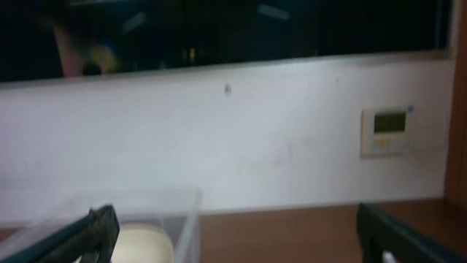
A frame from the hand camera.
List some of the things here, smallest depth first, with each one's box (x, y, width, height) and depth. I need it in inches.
white round object: [112, 224, 62, 39], 17.5 in
clear plastic container: [0, 189, 201, 74], 19.6 in
white wall thermostat: [361, 105, 53, 51], 23.6 in

